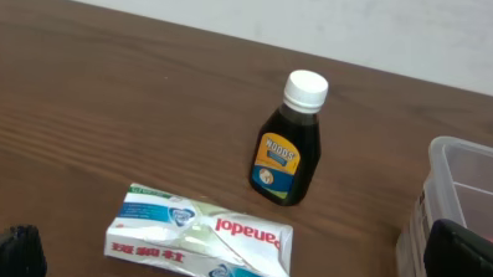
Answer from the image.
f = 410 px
how wide is the small dark bottle, more than 19 millimetres?
A) No B) Yes
B

How about the white cap, does it exceed 60 millimetres across?
A) Yes B) No
B

Estimate how far from the lens the white cap is.
A) 199 millimetres B) 290 millimetres
B

depth of the small dark bottle
A) 224 millimetres B) 315 millimetres
B

